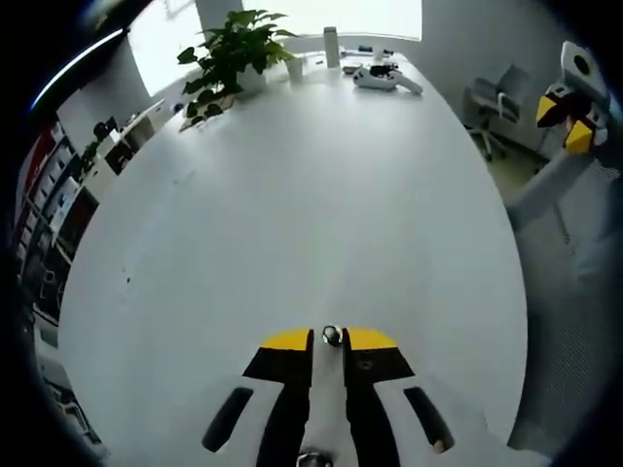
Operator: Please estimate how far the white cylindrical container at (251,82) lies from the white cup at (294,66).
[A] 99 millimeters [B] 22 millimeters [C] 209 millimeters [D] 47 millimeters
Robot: C
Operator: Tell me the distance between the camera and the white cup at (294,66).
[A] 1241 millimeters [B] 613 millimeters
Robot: B
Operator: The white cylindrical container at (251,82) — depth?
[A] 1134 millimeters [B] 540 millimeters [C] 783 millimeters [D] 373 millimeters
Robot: B
